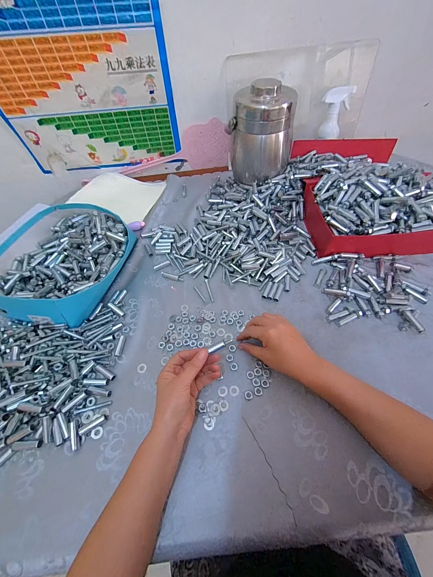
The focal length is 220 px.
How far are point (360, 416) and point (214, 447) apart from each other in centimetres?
20.7

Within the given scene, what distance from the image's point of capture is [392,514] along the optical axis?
27.6cm

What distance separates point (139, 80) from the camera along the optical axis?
1.865 ft

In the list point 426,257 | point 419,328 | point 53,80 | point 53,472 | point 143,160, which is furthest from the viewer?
point 143,160

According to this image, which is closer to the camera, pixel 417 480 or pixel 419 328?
pixel 417 480

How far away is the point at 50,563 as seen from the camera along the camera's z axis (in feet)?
0.89

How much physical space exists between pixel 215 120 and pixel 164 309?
593 millimetres

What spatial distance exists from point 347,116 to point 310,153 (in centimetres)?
14.7

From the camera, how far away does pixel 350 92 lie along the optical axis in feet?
1.95

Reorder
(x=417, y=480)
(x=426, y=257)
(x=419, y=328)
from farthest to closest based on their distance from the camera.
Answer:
(x=426, y=257), (x=419, y=328), (x=417, y=480)

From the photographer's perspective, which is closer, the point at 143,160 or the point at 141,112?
the point at 141,112

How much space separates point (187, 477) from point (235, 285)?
329 mm

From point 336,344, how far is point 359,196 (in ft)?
1.02

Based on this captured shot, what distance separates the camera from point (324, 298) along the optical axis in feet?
1.49

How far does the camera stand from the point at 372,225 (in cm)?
43.7

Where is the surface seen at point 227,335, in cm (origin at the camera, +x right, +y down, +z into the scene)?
(2.0, 8.9, 42.1)

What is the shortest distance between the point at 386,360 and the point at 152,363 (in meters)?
0.41

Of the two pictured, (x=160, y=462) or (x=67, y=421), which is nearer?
(x=160, y=462)

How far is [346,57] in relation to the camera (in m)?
0.55

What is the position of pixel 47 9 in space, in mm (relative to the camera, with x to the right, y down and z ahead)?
(-356, -589, 467)

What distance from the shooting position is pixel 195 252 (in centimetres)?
53.2

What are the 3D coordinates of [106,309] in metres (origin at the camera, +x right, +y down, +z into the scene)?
(-0.233, 0.044, 0.469)

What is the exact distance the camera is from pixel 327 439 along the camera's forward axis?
0.32m
